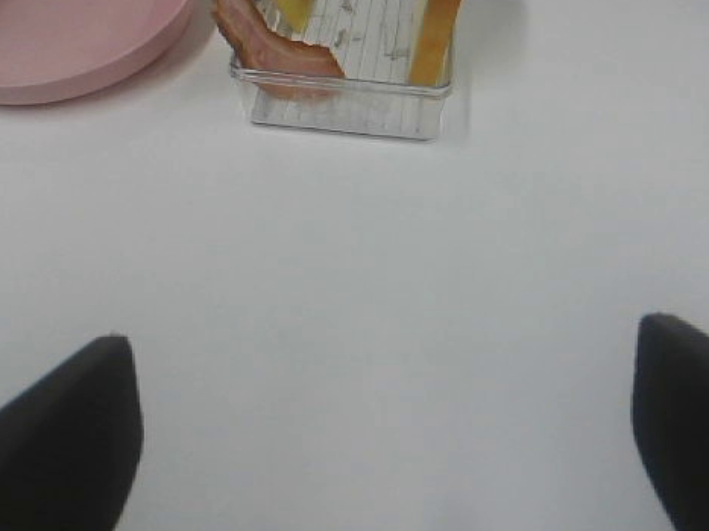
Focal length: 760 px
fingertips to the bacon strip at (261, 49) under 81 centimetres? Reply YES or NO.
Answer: YES
